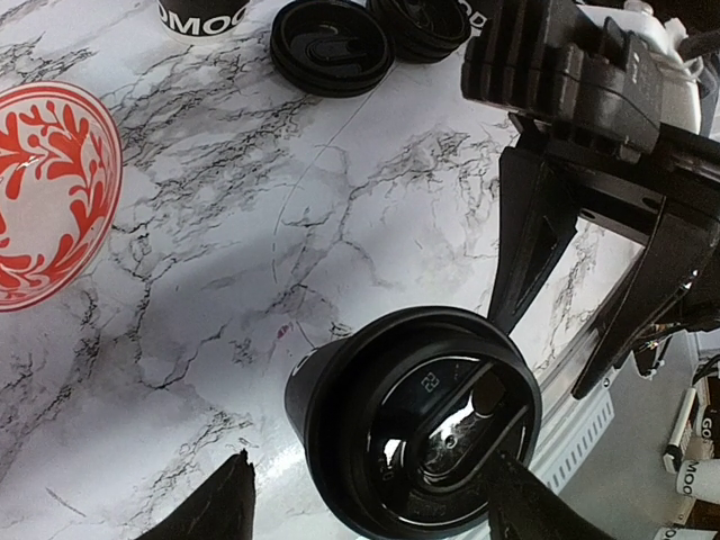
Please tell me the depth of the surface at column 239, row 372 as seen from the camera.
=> 20.4cm
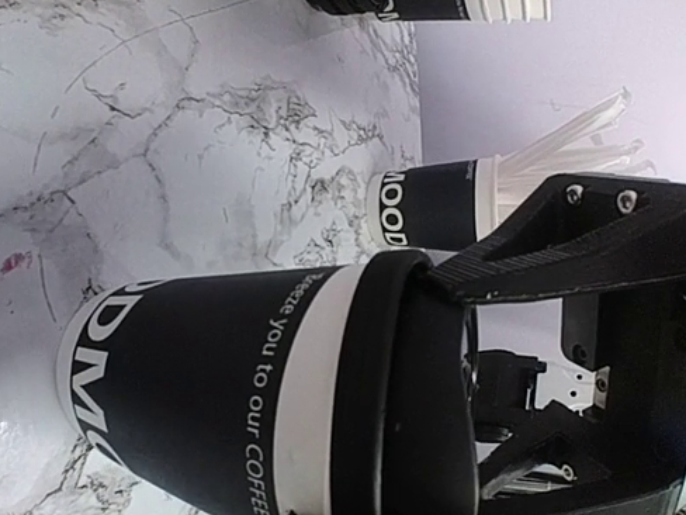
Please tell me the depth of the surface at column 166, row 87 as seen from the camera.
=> 18.0cm
